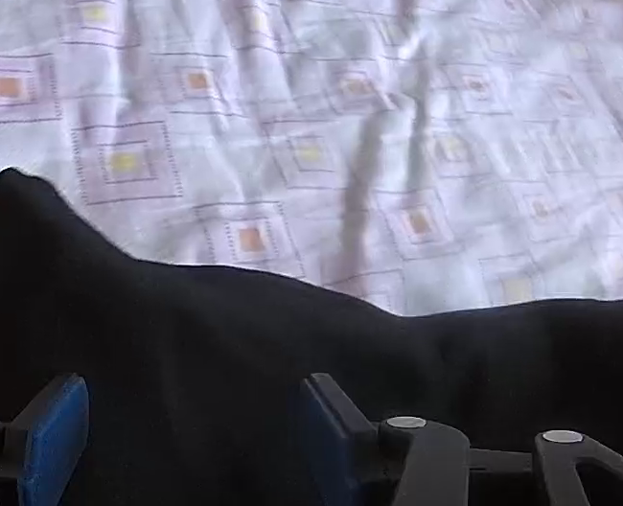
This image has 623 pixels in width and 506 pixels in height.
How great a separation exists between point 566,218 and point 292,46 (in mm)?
180

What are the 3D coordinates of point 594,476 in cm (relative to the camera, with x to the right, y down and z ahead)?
(4.1, 3.1, 9.2)

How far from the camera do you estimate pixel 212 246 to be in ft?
0.92

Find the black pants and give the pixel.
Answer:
(288, 378)

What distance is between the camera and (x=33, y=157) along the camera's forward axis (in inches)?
10.37

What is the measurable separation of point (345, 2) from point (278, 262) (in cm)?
19.3

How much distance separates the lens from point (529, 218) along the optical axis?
1.221 ft

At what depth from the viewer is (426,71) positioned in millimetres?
401

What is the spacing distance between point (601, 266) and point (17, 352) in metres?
0.31

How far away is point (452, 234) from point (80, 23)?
202 millimetres

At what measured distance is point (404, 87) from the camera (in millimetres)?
384

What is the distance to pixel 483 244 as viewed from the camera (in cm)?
34.7

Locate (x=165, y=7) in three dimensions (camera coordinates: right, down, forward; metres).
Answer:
(-0.071, -0.123, 0.337)

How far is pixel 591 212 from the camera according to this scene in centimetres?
40.3

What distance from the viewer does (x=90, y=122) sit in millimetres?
284
